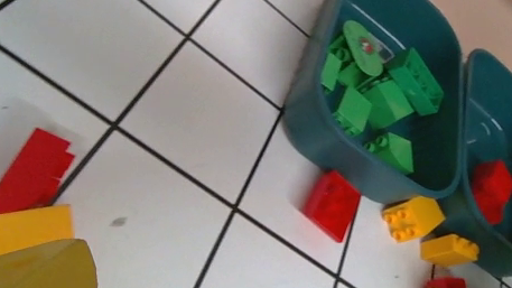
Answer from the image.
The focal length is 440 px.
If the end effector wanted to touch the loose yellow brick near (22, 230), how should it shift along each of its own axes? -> left by 136 mm, down by 75 mm, forward by 89 mm
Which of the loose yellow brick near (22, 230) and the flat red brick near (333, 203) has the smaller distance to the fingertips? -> loose yellow brick
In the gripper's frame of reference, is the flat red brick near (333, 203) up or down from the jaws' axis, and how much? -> down by 150 mm
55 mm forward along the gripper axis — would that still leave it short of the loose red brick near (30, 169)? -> yes
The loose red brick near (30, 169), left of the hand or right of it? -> left
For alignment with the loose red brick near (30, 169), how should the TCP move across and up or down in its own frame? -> left by 141 mm, down by 57 mm
